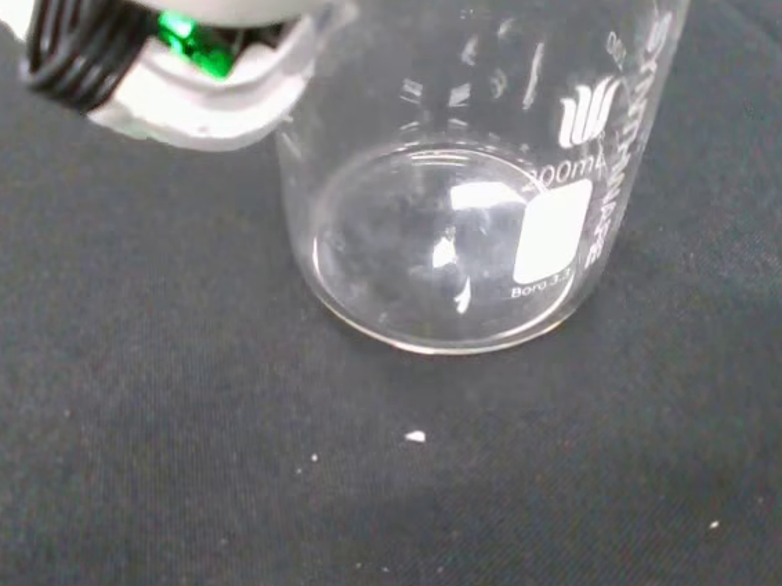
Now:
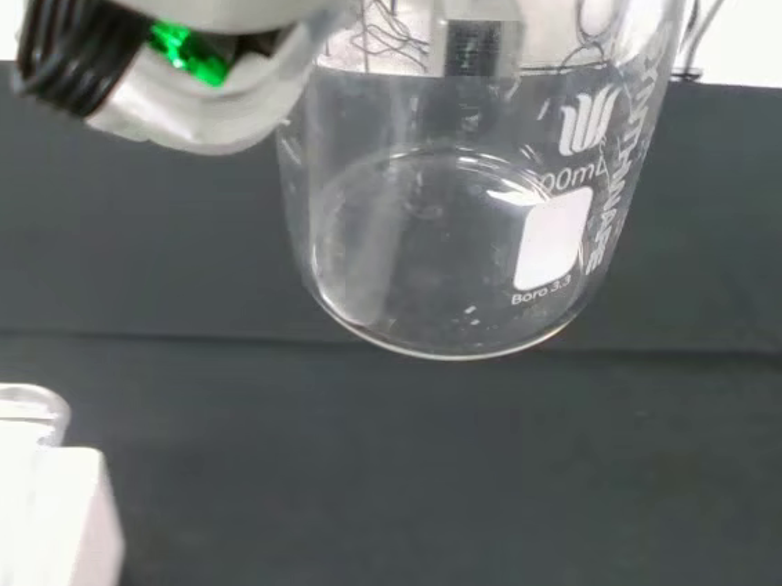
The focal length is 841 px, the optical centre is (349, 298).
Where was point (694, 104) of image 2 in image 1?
out of view
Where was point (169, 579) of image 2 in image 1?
out of view
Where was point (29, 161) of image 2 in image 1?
out of view
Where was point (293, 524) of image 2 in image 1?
out of view
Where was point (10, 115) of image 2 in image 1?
out of view
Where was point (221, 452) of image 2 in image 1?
out of view
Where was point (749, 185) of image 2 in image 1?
out of view
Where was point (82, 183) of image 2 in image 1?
out of view
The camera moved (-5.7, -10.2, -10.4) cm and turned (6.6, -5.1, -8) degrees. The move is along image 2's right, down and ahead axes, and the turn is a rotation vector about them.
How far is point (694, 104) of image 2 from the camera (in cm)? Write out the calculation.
Same point in image 1: out of view, so can't triangulate
Depth by eye ≈ 62.8 cm
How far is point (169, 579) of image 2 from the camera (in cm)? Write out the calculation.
Same point in image 1: out of view, so can't triangulate
Depth by eye ≈ 29.4 cm
